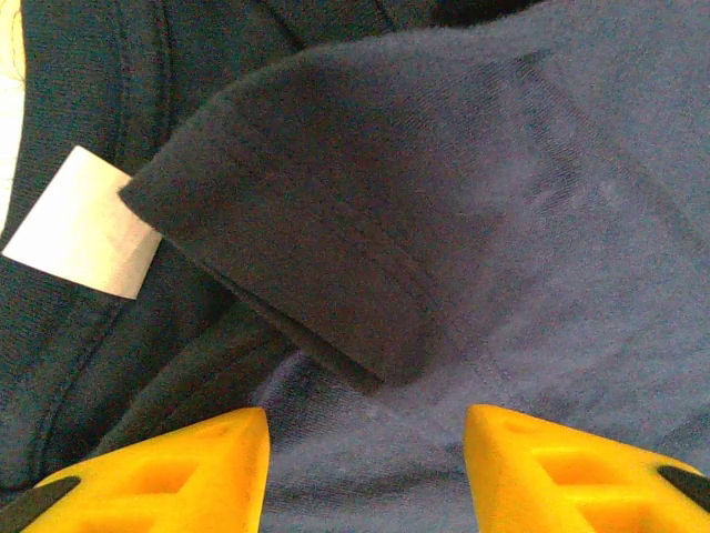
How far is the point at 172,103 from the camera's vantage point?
4.06 inches

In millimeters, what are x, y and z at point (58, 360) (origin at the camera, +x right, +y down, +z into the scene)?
(-73, 23, 103)

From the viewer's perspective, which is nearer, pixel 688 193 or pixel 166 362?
pixel 166 362

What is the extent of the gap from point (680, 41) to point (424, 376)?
13.1 cm

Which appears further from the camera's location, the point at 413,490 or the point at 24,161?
the point at 413,490

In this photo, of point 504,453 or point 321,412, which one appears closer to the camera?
point 504,453

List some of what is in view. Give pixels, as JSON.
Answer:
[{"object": "folded-over sleeve", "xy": [333, 244]}, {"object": "white label", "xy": [83, 222]}]

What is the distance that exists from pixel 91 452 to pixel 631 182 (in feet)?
0.575

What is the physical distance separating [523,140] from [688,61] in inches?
2.60

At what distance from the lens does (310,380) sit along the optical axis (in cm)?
11.5

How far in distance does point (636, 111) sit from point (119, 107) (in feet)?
0.486

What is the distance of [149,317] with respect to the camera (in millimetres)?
108

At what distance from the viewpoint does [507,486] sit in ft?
0.228

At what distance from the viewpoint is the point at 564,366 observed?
141mm

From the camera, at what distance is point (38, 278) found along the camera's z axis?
10.1cm

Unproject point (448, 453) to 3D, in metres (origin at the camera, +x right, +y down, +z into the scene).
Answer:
(0.028, 0.059, 0.135)

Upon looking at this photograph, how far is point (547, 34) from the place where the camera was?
0.120 metres

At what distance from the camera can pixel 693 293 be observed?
5.95 inches
